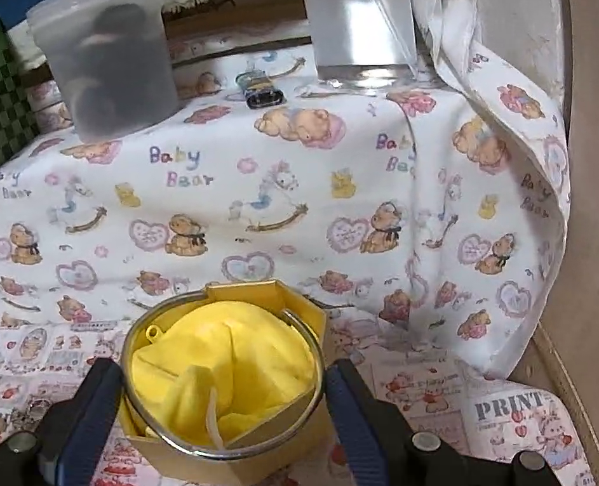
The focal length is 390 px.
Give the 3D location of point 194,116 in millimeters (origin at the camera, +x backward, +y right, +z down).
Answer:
(-226, -63, -79)

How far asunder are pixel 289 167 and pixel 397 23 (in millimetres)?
119

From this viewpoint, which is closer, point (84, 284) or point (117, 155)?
point (117, 155)

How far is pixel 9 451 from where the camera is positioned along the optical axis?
0.181ft

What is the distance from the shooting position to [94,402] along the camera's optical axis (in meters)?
0.081

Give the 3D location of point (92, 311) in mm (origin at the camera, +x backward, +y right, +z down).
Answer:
(-278, -165, 55)

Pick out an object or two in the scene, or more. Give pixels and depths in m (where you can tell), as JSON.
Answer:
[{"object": "silver open bangle", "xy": [311, 342]}, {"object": "frosted plastic cup", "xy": [109, 58], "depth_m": 0.195}]

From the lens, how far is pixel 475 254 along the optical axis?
0.261 meters

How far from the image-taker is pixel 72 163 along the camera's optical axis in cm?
20.9

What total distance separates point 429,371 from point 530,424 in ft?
0.260

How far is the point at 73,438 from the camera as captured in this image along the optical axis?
6.6cm

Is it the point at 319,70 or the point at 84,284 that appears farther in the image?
the point at 84,284

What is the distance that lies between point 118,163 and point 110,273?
0.091 m

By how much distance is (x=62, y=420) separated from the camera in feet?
0.229

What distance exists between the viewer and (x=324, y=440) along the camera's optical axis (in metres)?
0.191

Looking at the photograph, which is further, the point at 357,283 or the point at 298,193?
the point at 357,283

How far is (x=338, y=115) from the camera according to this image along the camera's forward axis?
0.205 m

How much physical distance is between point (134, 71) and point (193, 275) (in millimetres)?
145
